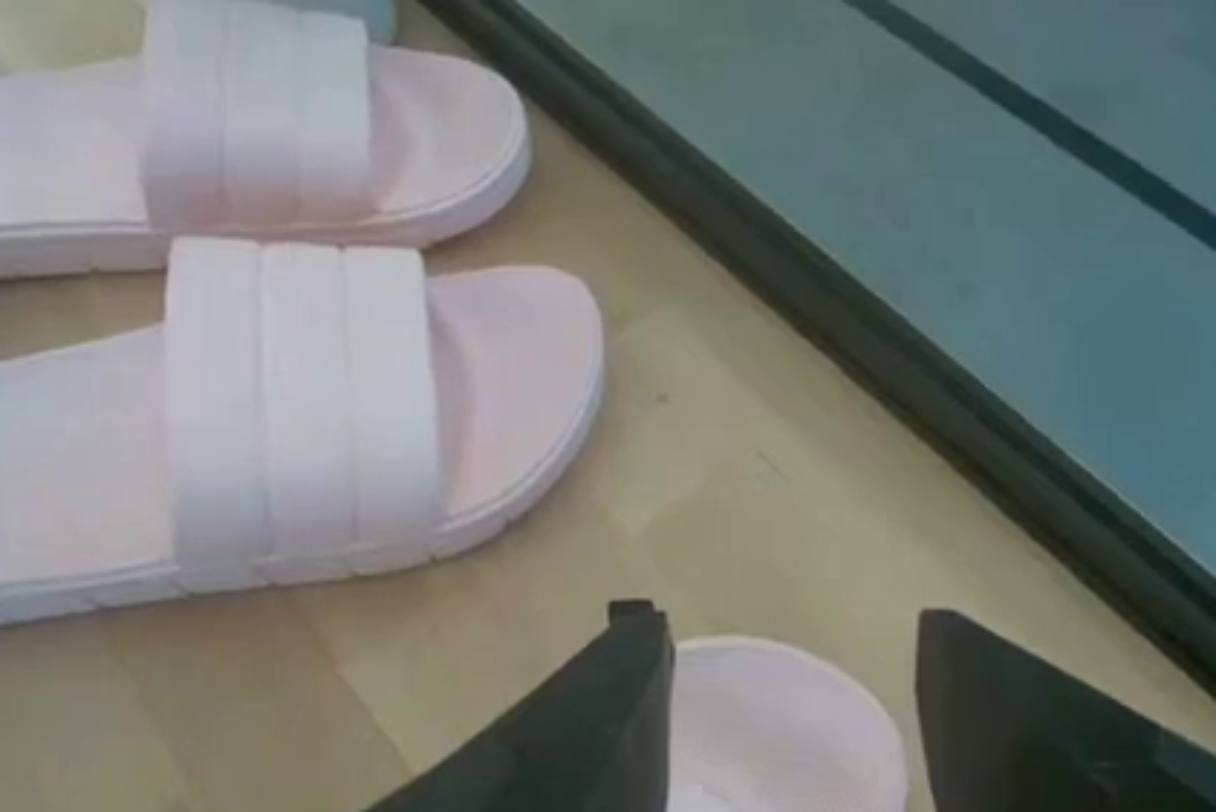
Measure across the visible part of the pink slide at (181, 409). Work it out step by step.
Physical span ≈ 8.1 cm
Opposite edges: (167, 304), (206, 590)
Span in pixels = √((206 − 167)² + (590 − 304)²) = 289 px
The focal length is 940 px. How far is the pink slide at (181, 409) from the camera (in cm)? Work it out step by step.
Distance from the camera = focal length × physical span / span in pixels = 940 × 8.1 / 289 = 26.3 cm
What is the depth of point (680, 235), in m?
0.365
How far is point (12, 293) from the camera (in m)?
0.332
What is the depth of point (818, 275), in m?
0.341
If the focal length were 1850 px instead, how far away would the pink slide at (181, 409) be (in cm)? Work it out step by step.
Distance from the camera = focal length × physical span / span in pixels = 1850 × 8.1 / 289 = 51.9 cm
